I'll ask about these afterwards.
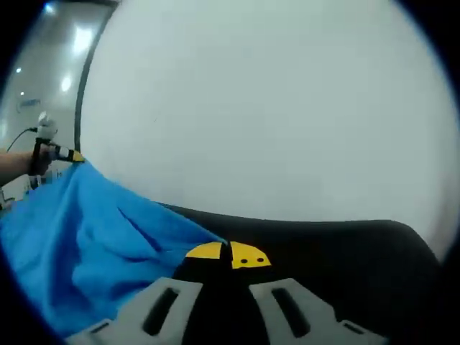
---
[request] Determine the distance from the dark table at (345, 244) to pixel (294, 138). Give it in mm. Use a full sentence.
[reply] The distance from the dark table at (345, 244) to pixel (294, 138) is 133 mm.
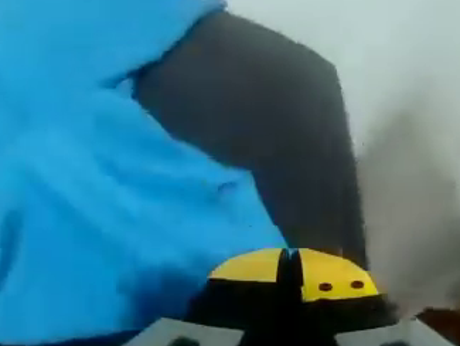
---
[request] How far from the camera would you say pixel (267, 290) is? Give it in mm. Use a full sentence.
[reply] The distance between the lens and pixel (267, 290) is 85 mm.
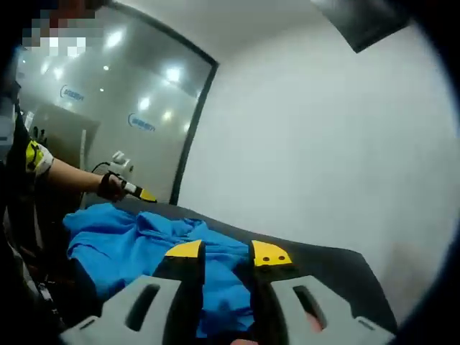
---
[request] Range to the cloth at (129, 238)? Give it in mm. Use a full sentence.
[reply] The z-distance from the camera to the cloth at (129, 238) is 221 mm.
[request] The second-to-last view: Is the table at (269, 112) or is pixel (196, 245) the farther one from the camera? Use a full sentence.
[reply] Of the table at (269, 112) and pixel (196, 245), the more distant from the viewpoint is the table at (269, 112).
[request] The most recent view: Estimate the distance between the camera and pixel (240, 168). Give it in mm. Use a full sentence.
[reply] The camera is separated from pixel (240, 168) by 852 mm.
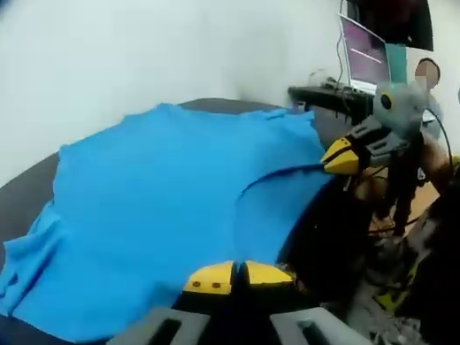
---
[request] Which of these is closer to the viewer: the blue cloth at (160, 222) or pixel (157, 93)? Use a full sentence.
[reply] Comparing how far the blue cloth at (160, 222) and pixel (157, 93) are from the camera, the nearer is the blue cloth at (160, 222).
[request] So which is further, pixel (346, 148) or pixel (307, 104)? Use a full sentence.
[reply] Of pixel (346, 148) and pixel (307, 104), the one with the larger depth is pixel (307, 104).
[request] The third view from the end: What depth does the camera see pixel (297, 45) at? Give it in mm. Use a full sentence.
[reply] Seen from the camera, pixel (297, 45) lies at a depth of 519 mm.
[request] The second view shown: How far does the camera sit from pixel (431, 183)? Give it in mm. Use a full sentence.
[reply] The distance from the camera to pixel (431, 183) is 683 mm.
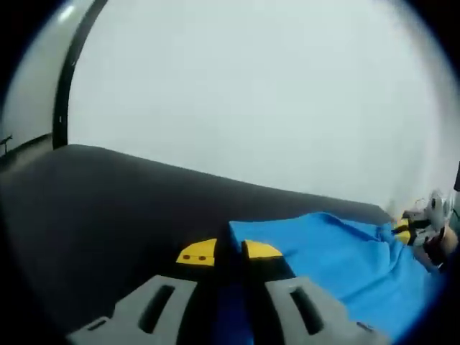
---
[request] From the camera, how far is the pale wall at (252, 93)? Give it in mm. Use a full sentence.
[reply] The camera sees the pale wall at (252, 93) at a depth of 283 mm.
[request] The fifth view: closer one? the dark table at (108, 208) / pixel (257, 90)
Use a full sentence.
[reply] Of the dark table at (108, 208) and pixel (257, 90), nearest the camera position is the dark table at (108, 208).
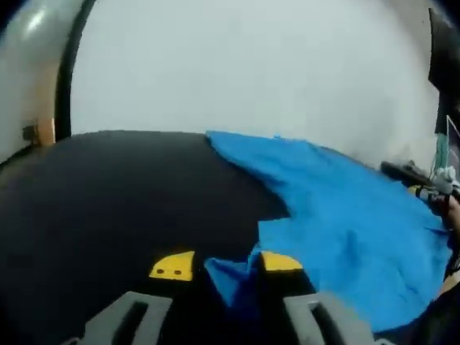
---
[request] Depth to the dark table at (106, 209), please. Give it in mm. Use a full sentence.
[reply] The estimated depth of the dark table at (106, 209) from the camera is 147 mm.
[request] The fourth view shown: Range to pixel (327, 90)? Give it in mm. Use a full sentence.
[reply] As far as I can tell, pixel (327, 90) is 1178 mm from the camera.
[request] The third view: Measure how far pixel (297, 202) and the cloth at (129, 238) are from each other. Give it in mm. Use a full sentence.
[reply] The straight-line distance between pixel (297, 202) and the cloth at (129, 238) is 608 mm.
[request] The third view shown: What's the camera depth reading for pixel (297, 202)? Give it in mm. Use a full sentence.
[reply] Looking through the camera, pixel (297, 202) is about 595 mm away.
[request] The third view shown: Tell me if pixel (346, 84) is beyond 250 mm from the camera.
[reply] Yes.
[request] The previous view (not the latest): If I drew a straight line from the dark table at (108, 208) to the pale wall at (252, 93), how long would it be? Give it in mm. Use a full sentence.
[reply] The segment joining the dark table at (108, 208) and the pale wall at (252, 93) has a length of 322 mm.
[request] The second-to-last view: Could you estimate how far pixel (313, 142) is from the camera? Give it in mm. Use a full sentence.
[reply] In camera coordinates, pixel (313, 142) has a depth of 330 mm.
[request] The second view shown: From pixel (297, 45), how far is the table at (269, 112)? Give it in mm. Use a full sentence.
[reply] The actual distance between pixel (297, 45) and the table at (269, 112) is close to 288 mm.
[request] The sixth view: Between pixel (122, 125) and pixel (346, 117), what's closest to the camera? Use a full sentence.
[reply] Of the two, pixel (122, 125) and pixel (346, 117), the one nearest the camera is pixel (122, 125).
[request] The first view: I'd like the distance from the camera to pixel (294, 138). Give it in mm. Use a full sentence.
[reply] The camera's distance to pixel (294, 138) comes out to 164 mm.
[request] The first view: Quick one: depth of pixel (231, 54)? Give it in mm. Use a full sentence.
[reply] The camera is separated from pixel (231, 54) by 171 mm.
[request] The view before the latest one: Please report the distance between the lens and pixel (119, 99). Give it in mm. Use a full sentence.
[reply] The z-distance from the camera to pixel (119, 99) is 257 mm.
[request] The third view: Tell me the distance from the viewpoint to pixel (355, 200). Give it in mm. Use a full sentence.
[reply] The picture puts pixel (355, 200) at a depth of 429 mm.
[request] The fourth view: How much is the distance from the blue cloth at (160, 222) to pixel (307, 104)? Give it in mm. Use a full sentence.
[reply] The blue cloth at (160, 222) and pixel (307, 104) are 1333 mm apart.
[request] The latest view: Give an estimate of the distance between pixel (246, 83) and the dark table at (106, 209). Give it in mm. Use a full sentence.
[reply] A string stretched from pixel (246, 83) to the dark table at (106, 209) would measure 597 mm.
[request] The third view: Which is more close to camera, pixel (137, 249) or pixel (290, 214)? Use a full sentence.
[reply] Checking pixel (137, 249) against pixel (290, 214), the one with less depth is pixel (137, 249).
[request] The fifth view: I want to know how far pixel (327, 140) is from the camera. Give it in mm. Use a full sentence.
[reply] The scene depth at pixel (327, 140) is 328 mm.
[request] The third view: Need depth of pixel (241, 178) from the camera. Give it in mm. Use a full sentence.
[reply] In camera coordinates, pixel (241, 178) has a depth of 830 mm.
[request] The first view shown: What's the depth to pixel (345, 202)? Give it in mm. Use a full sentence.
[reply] Pixel (345, 202) is at a depth of 149 mm.
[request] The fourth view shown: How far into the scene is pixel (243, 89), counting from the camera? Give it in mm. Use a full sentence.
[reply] Measured from the camera, pixel (243, 89) is 968 mm away.
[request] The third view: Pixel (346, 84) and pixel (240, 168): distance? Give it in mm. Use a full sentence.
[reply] The estimated distance from pixel (240, 168) to pixel (346, 84) is 771 mm.
